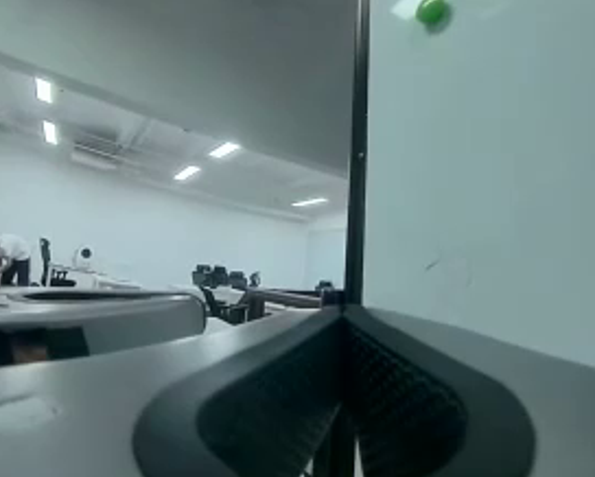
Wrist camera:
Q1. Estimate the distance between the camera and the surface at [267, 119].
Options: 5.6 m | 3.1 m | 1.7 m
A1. 3.1 m

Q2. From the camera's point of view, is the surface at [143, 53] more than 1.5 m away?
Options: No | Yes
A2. Yes

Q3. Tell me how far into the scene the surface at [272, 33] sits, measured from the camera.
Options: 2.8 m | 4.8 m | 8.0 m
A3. 2.8 m

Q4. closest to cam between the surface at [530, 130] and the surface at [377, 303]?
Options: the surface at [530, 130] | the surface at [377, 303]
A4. the surface at [530, 130]

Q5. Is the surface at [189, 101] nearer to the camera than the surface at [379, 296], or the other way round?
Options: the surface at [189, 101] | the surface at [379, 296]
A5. the surface at [379, 296]

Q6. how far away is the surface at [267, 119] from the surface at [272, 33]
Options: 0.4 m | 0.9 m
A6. 0.9 m

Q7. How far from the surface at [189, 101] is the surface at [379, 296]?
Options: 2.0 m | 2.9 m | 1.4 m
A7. 2.9 m

